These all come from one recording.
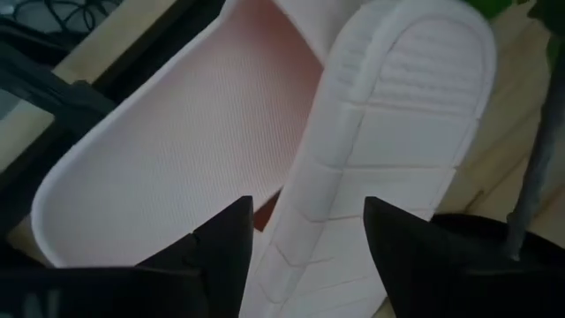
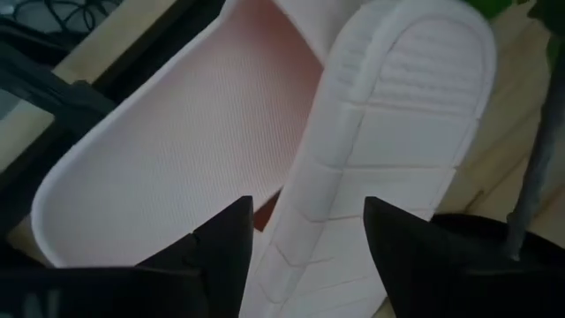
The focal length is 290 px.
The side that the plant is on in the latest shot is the right.
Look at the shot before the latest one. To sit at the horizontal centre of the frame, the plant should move left.
